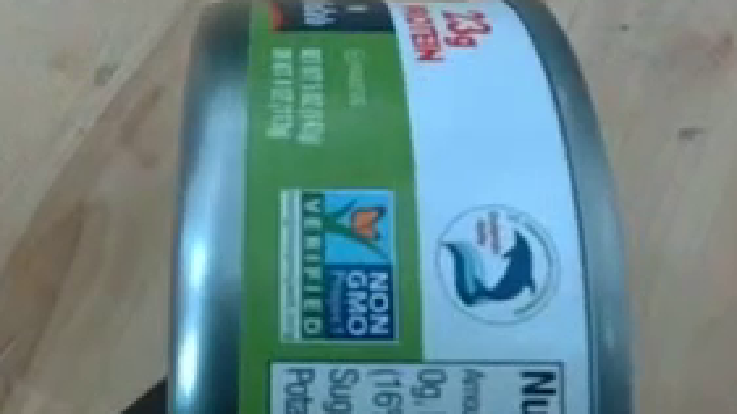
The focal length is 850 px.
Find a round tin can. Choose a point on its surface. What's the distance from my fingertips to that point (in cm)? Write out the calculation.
Where the fingertips would meet: pixel (348, 379), depth: about 11.0 cm
Round tin can: pixel (399, 344), depth: about 6.4 cm
Ahead = object depth - fingertip depth = 6.4 - 11.0 = -4.6 cm
Right of the fingertips: about 0.0 cm
Down from the fingertips: about -1.1 cm
Total distance = sqrt(ahead^2 + right^2 + down^2) = sqrt((-4.6)^2 + 0.0^2 + (-1.1)^2) = 4.7 cm
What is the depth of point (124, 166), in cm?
14.7
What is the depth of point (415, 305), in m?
0.07
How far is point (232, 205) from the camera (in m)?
0.07
